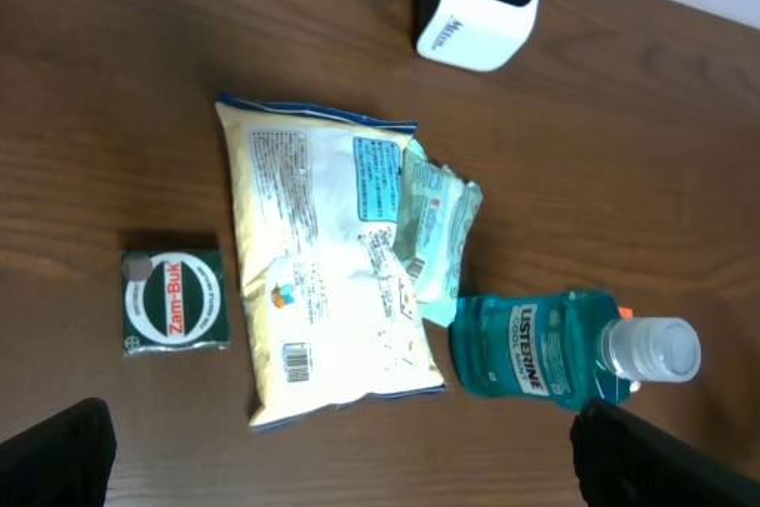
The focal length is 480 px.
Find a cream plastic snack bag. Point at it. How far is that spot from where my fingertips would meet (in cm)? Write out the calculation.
Where the fingertips would meet: pixel (334, 427), depth ~ 9.5 cm
Cream plastic snack bag: pixel (329, 301), depth ~ 30.8 cm
Ahead = object depth - fingertip depth = 30.8 - 9.5 = 21.3 cm
Right of the fingertips ~ -0.5 cm
Down from the fingertips ~ -0.5 cm
Distance = sqrt(ahead**2 + right**2 + down**2) = sqrt(21.3**2 + (-0.5)**2 + (-0.5)**2) = 21.3 cm
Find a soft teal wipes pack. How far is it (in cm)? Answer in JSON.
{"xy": [442, 199], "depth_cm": 36.1}
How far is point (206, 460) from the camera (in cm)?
30.7
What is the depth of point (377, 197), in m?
0.29
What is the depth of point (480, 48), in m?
0.41
